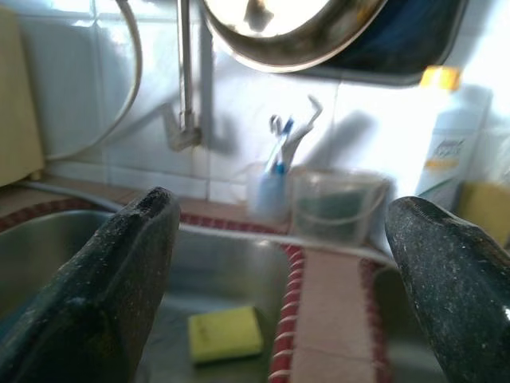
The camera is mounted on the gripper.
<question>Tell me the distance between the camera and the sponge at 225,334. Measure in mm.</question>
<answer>443</answer>
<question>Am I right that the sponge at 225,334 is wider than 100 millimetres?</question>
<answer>No.</answer>
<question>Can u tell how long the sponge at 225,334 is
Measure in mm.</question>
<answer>97</answer>
